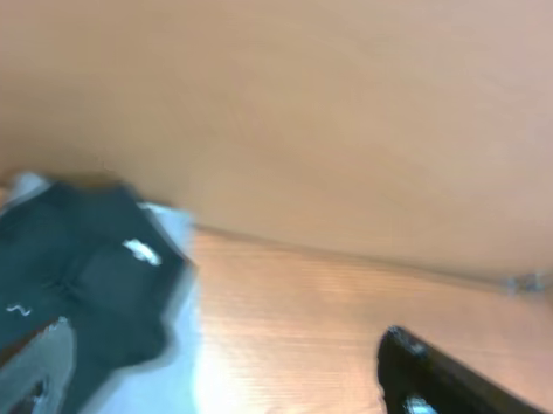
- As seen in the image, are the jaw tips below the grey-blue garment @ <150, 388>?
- no
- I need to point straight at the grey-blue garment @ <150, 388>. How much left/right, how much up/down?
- left by 77 mm and down by 254 mm
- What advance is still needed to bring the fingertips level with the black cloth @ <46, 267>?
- 187 mm
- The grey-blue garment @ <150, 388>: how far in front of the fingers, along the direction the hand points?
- 183 mm
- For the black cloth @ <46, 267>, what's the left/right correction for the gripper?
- left by 151 mm
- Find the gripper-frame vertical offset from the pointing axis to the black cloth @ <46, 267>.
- down by 112 mm
